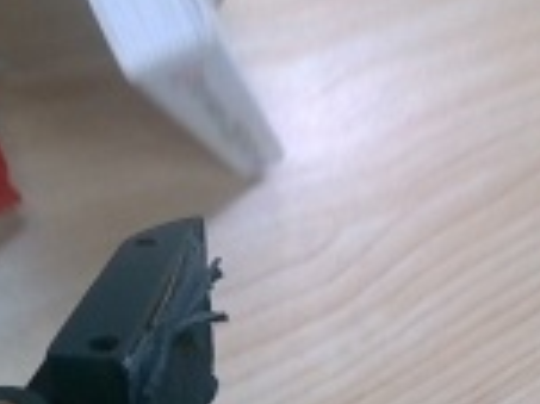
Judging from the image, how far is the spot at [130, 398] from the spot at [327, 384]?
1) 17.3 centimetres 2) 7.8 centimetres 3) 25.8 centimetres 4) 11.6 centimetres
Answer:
1
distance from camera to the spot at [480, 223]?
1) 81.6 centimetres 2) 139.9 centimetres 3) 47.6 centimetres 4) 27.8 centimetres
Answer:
4
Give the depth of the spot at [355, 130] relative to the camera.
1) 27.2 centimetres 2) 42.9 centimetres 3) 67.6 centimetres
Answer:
1
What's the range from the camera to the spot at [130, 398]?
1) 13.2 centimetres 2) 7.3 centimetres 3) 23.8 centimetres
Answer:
2
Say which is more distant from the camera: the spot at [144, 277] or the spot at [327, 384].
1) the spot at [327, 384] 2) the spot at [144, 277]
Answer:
1
